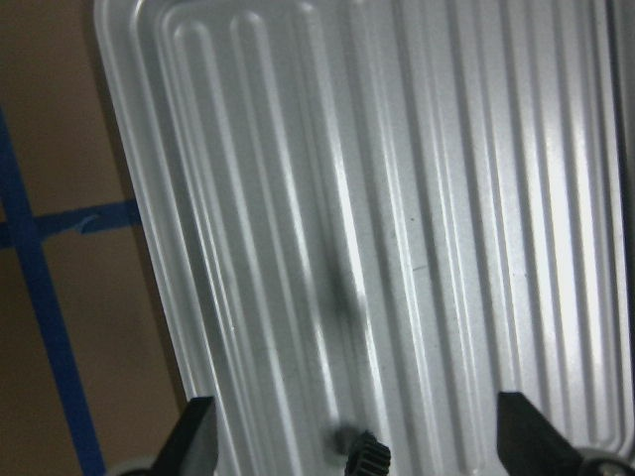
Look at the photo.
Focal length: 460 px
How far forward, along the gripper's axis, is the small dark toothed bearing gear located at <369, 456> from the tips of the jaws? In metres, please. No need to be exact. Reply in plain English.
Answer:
Measured along the approach axis, the fingertips are short of the small dark toothed bearing gear located at <369, 456> by 0.03 metres.
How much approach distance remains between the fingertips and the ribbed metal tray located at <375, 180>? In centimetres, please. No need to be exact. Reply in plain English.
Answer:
Moving straight along its axis, the tool tip reaches the level of the ribbed metal tray located at <375, 180> after 3 centimetres.
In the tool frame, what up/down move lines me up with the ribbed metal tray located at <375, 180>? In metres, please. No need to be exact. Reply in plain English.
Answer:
The up/down move of the end effector in its own frame that lines it up with the ribbed metal tray located at <375, 180> is 0.08 metres up.
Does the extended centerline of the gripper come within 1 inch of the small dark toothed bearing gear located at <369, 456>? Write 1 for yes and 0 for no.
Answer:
0
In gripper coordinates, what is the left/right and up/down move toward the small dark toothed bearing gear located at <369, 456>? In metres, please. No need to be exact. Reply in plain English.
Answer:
The in-plane displacement from the gripper axis to the small dark toothed bearing gear located at <369, 456> amounts to 0.01 metres right and 0.04 metres down.
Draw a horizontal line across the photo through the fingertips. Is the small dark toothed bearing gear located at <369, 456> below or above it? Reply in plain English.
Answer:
The small dark toothed bearing gear located at <369, 456> appears below the fingertips in the photo.
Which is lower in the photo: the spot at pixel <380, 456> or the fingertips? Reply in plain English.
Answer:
The spot at pixel <380, 456> is lower in the photo.
